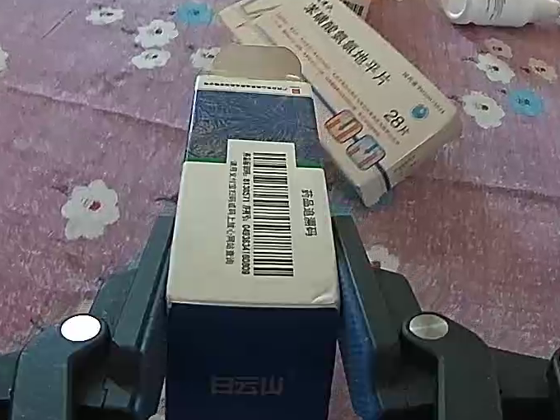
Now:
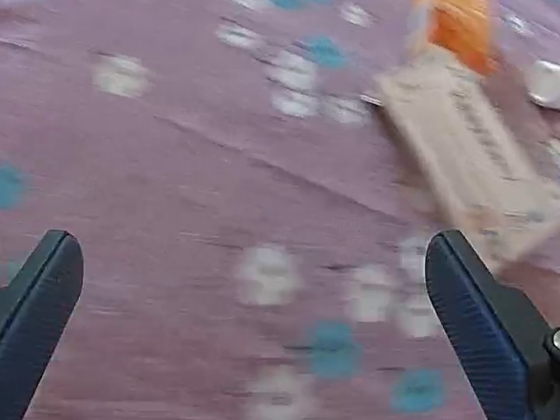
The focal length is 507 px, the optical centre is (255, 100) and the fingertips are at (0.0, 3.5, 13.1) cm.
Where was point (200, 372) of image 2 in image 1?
[0, 303]
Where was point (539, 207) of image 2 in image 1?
[417, 99]
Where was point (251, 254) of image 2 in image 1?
[75, 192]
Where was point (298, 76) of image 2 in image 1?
[158, 37]
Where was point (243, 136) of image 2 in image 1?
[88, 92]
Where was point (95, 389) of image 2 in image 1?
out of view
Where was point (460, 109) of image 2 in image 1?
[310, 19]
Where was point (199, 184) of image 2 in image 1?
[35, 136]
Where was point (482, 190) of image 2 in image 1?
[338, 94]
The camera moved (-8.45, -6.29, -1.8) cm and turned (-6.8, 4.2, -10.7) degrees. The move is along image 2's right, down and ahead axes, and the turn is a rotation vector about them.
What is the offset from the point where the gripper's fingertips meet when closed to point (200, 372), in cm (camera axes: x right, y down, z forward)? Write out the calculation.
In image 1: (0, 303)
Lens distortion: too large to triangulate
Depth by eye: about 15.9 cm
Right of the camera: about -1.9 cm
Down from the camera: about 9.6 cm
From the fingertips = (right, down, depth) - fingertips = (-1.9, 9.6, 15.9) - (0.0, 3.5, 13.1) = (-1.9, 6.1, 2.8) cm
If I closed now, would that point be between the fingertips? no
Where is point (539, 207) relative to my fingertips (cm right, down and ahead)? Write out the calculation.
In image 1: (417, 99)
Lens distortion: too large to triangulate
Depth by eye: about 21.3 cm
Right of the camera: about 13.7 cm
Down from the camera: about 5.1 cm
From the fingertips = (right, down, depth) - fingertips = (13.7, 5.1, 21.3) - (0.0, 3.5, 13.1) = (13.7, 1.6, 8.2) cm
If I closed now, would that point be between the fingertips? no
